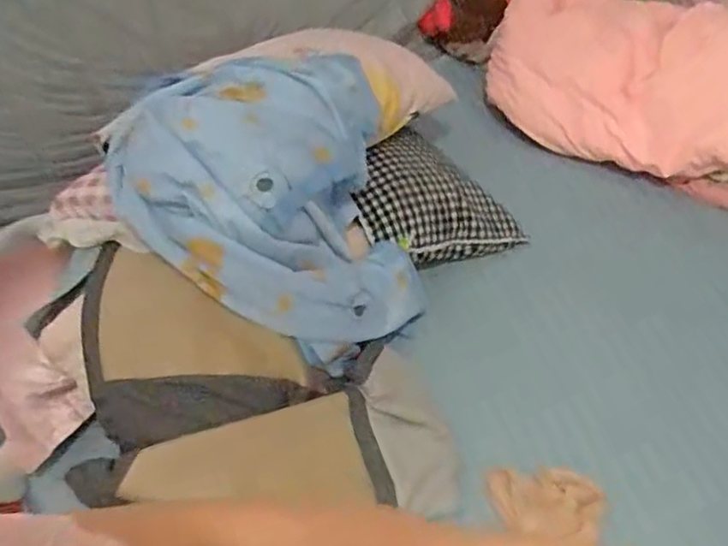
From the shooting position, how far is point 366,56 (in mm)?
1274

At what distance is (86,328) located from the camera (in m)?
0.982

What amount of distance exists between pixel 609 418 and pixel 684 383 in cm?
17.9

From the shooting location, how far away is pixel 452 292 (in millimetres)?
1691

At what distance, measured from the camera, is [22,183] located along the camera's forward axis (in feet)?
4.201

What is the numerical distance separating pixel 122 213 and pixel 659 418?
46.26 inches

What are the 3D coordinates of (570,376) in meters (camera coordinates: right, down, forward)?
(0.500, 0.252, 1.501)

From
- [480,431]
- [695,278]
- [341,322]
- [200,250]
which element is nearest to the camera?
[200,250]

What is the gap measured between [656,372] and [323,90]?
97.4 centimetres

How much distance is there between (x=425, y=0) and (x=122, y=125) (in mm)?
1067

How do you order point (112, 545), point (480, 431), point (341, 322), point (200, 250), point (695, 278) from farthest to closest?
1. point (480, 431)
2. point (695, 278)
3. point (341, 322)
4. point (200, 250)
5. point (112, 545)

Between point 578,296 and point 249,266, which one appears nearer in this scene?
point 249,266

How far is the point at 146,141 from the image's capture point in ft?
3.075

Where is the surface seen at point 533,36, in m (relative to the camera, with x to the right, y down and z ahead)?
(0.443, -0.621, 1.626)

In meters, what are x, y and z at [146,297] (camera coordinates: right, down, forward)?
(-0.343, 0.038, 0.976)

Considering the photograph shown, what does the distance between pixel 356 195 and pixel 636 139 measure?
2.410ft

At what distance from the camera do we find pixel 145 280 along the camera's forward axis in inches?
38.84

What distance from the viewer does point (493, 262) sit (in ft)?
5.517

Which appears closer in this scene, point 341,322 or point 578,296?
point 341,322

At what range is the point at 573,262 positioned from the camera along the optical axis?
1.596 m

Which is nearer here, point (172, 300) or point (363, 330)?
point (172, 300)

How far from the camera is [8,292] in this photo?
3.506ft

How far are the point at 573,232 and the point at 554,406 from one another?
0.449m
